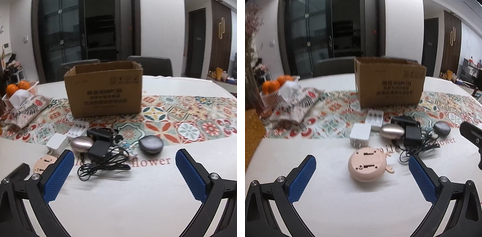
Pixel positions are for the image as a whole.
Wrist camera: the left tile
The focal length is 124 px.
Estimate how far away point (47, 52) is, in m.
1.42
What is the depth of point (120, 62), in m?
0.44
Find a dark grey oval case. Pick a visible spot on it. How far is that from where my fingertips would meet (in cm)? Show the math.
Where the fingertips would meet: pixel (125, 148), depth ≈ 12.9 cm
Dark grey oval case: pixel (151, 144), depth ≈ 26.4 cm
Forward = object depth − fingertip depth = 26.4 − 12.9 = 13.5 cm
Right of the fingertips ≈ 5.8 cm
Down from the fingertips ≈ 3.0 cm
Straight-line distance = √(forward² + right² + down²) = √(13.5² + 5.8² + 3.0²) = 15.0 cm
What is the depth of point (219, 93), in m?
0.57
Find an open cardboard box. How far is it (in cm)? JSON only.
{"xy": [103, 89], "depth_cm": 34.6}
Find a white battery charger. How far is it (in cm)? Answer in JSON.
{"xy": [79, 128], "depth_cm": 34.3}
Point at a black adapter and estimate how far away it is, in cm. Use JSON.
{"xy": [99, 150], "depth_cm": 25.2}
